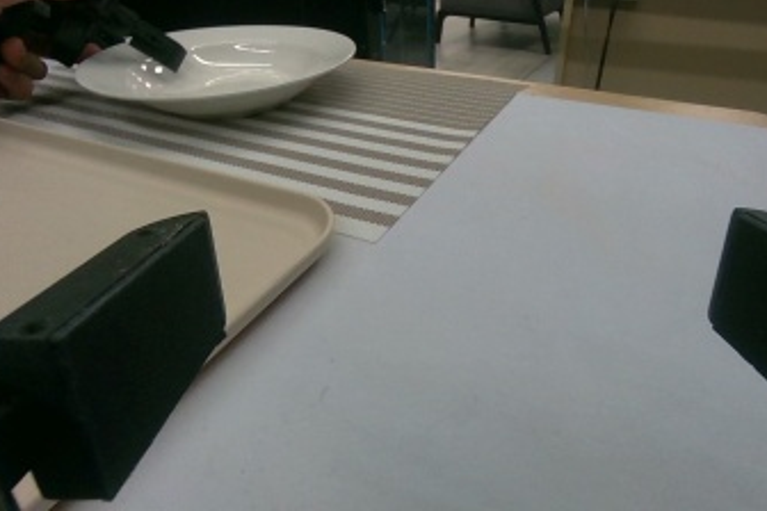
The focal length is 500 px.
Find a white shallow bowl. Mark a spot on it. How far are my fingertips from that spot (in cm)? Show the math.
Where the fingertips would meet: pixel (470, 265), depth ≈ 11.2 cm
White shallow bowl: pixel (252, 65), depth ≈ 46.6 cm
Forward = object depth - fingertip depth = 46.6 - 11.2 = 35.4 cm
Right of the fingertips ≈ -17.7 cm
Down from the fingertips ≈ -16.9 cm
Straight-line distance = √(forward² + right² + down²) = √(35.4² + (-17.7)² + (-16.9)²) = 43.0 cm
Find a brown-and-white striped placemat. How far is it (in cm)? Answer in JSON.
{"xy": [359, 142], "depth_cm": 34.8}
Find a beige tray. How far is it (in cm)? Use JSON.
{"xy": [53, 195], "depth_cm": 28.1}
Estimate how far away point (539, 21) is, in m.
3.13
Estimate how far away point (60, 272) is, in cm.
22.2
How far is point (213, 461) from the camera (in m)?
0.15
